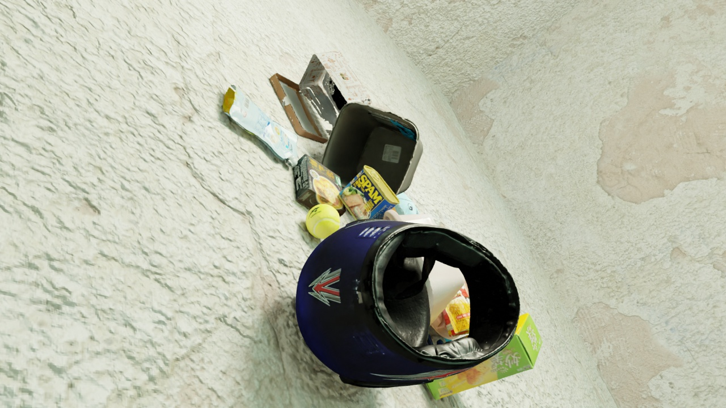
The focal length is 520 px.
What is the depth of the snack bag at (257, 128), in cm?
104.3
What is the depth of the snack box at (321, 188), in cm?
108.3
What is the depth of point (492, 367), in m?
0.993
